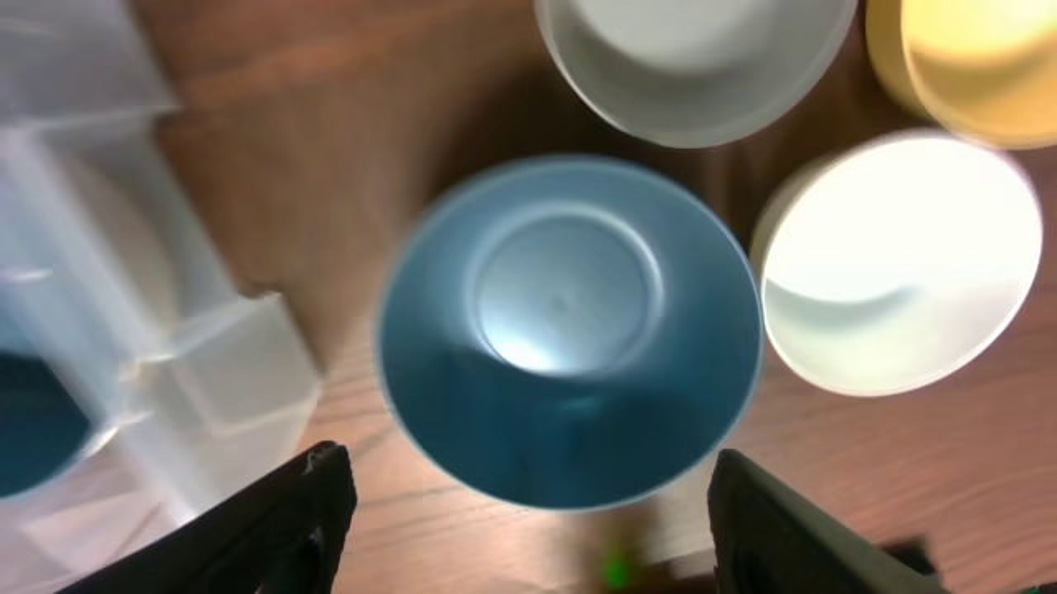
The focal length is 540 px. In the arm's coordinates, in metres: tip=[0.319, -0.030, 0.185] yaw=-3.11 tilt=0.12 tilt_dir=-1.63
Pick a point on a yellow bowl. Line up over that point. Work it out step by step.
Yellow bowl: at (963, 51)
Spot straight below the gripper: (522, 247)
Gap right in the image ≈ 0.205 m
Gap up in the image ≈ 0.096 m
Image right, in the arm's axes = (cos(yaw), sin(yaw)) = (cos(-3.11), sin(-3.11)) = (-1.000, -0.032)
Image up, in the arm's axes = (-sin(yaw), cos(yaw)) = (0.032, -1.000)
Move = gap right × image right + gap up × image up = 0.205 × (-1.000, -0.032) + 0.096 × (0.032, -1.000) = (-0.202, -0.103) m
New position = tip + move = (0.319, -0.030) + (-0.202, -0.103) = (0.117, -0.133) m
Distance to move = √((-0.202)² + (-0.103)²) = 0.227 m
Lined up before the move (within 0.02 m)? 0.227 ≥ 0.02, so no
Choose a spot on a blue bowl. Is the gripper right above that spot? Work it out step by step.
Blue bowl: at (570, 329)
Spot straight below the gripper: (522, 247)
Gap right in the image ≈ 0.027 m
Gap up in the image ≈ -0.047 m
Image right, in the arm's axes = (cos(yaw), sin(yaw)) = (cos(-3.11), sin(-3.11)) = (-1.000, -0.032)
Image up, in the arm's axes = (-sin(yaw), cos(yaw)) = (0.032, -1.000)
Move = gap right × image right + gap up × image up = 0.027 × (-1.000, -0.032) + (-0.047) × (0.032, -1.000) = (-0.029, 0.046) m
New position = tip + move = (0.319, -0.030) + (-0.029, 0.046) = (0.290, 0.016) m
Distance to move = √((-0.029)² + 0.046²) = 0.054 m
Lined up (within 0.02 m)? 0.054 ≥ 0.02, so no
